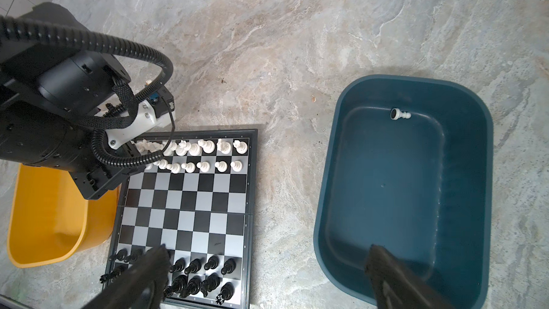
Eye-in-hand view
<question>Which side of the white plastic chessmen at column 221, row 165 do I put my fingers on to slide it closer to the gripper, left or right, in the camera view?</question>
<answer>left</answer>
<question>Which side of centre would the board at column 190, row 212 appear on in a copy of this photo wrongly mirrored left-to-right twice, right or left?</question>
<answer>left</answer>
